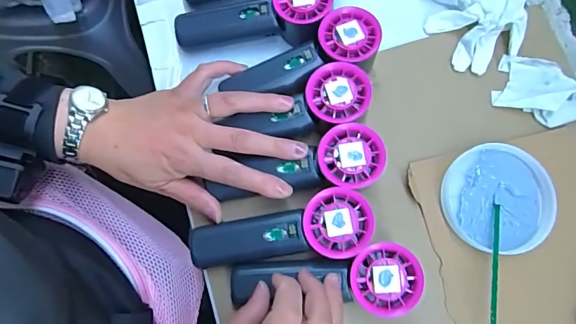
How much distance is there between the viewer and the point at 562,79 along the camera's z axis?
389 mm

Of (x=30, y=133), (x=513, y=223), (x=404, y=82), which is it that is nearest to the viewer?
(x=30, y=133)

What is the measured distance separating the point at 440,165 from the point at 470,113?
0.066 m

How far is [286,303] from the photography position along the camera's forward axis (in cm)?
26.4

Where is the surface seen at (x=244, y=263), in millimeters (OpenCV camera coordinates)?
(-37, 87, 346)

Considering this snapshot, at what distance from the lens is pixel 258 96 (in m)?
0.352

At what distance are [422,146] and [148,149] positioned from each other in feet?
0.836

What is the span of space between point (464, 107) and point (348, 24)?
0.484 feet

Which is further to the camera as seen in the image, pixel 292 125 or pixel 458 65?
pixel 458 65

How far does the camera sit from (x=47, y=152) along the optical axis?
1.123ft

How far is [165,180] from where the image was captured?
0.350 metres

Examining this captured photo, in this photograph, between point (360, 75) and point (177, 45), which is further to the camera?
point (177, 45)

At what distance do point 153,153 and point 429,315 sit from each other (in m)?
0.284

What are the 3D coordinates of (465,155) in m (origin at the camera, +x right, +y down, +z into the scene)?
(0.170, -0.006, 0.379)

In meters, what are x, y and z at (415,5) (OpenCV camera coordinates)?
(0.138, -0.170, 0.433)

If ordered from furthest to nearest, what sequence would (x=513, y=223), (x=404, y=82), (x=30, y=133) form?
(x=404, y=82) > (x=513, y=223) > (x=30, y=133)

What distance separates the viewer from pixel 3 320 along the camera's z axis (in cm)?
18.7

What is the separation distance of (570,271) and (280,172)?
0.284 metres

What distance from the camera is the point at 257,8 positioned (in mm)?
389

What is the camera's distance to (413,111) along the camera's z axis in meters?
0.401

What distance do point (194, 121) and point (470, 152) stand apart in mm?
257

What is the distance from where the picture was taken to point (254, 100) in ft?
1.149

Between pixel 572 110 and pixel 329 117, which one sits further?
pixel 572 110
